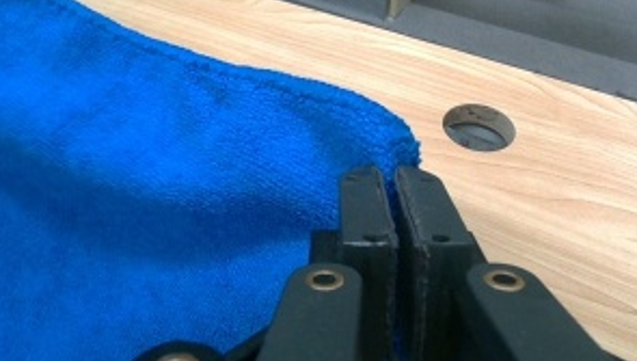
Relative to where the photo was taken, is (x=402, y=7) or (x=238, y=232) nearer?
(x=238, y=232)

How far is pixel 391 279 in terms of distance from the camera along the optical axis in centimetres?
7.8

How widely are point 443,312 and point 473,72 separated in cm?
32.5

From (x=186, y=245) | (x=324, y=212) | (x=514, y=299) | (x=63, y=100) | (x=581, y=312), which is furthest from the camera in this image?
(x=581, y=312)

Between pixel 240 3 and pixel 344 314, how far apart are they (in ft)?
1.42

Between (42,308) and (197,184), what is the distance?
0.323 ft

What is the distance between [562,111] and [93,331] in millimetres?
319

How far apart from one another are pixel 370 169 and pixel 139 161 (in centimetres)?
8.0

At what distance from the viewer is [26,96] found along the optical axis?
0.18 metres

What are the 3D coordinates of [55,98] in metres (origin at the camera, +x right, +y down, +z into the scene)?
(-0.095, -0.030, 0.173)

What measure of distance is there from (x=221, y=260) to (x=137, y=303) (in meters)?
0.04

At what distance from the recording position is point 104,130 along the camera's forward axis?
162 mm

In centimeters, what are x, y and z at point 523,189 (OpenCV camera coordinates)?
(12.7, 0.5, 28.2)

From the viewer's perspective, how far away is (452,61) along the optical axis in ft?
1.23

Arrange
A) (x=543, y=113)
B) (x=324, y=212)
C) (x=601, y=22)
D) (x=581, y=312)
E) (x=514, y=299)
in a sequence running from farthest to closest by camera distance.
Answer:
(x=601, y=22) → (x=543, y=113) → (x=581, y=312) → (x=324, y=212) → (x=514, y=299)

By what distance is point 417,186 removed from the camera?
0.10 metres

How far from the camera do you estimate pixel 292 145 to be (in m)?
0.13

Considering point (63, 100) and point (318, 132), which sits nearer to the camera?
point (318, 132)

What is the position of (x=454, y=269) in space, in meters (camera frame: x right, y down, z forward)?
(0.022, 0.014, 0.075)

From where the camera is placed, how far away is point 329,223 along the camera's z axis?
0.401 feet

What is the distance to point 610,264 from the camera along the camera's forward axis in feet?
0.80

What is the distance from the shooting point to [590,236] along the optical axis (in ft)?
0.84
